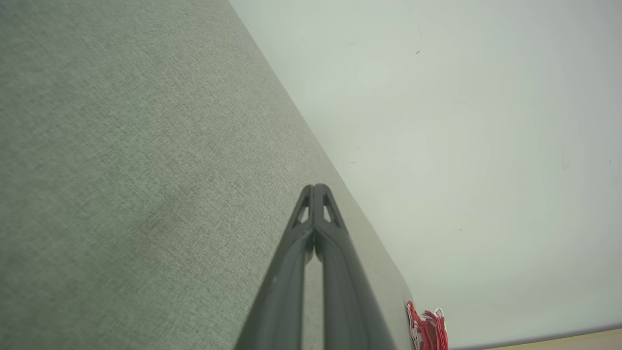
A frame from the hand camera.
**Please determine whether point (283, 186) is closer to the camera than point (304, 52).**
Yes.

**distance from camera to point (353, 94)? Reply in plain English.**
The depth is 22.1 inches.

**distance from camera to the garment seen at (428, 330)? Reply in plain English.**
The depth is 20.1 inches.

**Could you estimate how far point (313, 103) is from the camera? Reply in plain English.**
Somewhere near 22.8 inches.

**distance camera point (215, 266)
Reply in plain English.**
Maybe 6.9 inches.

**What is the depth value of point (546, 11)? Reply in plain English.**
17.1 inches, roughly.

**Estimate the camera's range to point (546, 52). Reply in plain English.**
18.5 inches or so.

